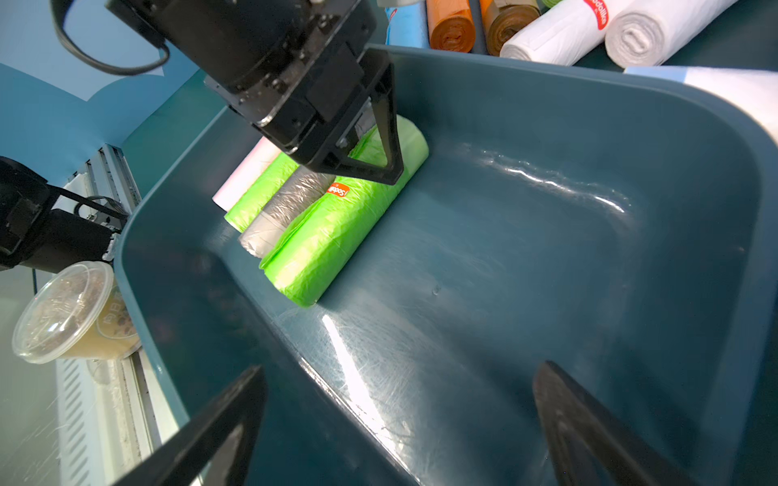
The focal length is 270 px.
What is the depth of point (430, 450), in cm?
15.5
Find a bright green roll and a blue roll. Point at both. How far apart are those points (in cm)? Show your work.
Bright green roll: pixel (317, 245), depth ~ 19.0 cm
Blue roll: pixel (406, 31), depth ~ 28.4 cm
Gap in the image plane ~ 21.5 cm
Depth gap = 28.4 - 19.0 = 9.4 cm
Straight-line distance = sqrt(gap in the image plane**2 + depth gap**2) = sqrt(21.5**2 + 9.4**2) = 23.5 cm
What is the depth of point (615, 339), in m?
0.15
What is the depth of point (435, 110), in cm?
22.1
